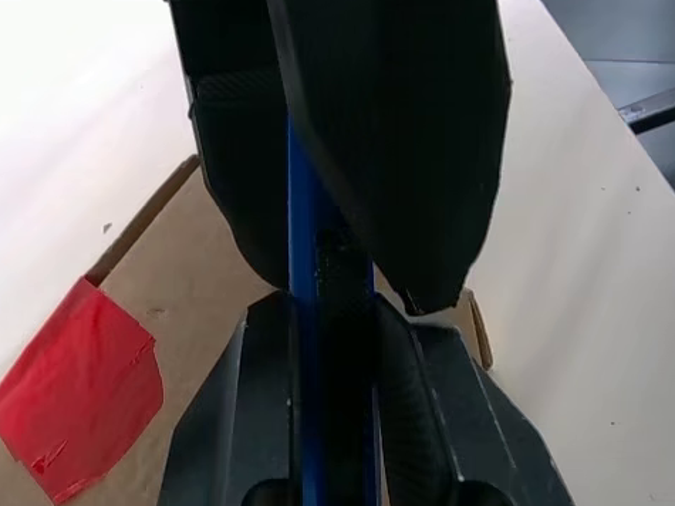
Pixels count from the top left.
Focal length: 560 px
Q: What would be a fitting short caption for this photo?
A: Gripper over a cardboard box
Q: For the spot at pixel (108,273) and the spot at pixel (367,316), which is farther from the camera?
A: spot at pixel (108,273)
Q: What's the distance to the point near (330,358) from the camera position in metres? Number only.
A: 0.090
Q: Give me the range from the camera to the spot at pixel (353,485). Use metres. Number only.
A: 0.088
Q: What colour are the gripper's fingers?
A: Black
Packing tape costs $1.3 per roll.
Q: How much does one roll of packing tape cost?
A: $1.3
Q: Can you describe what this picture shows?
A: A black gripper with a blue strip between its fingers is above a brown cardboard box with a red patch, on a white surface.
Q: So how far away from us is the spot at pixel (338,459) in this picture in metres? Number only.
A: 0.088
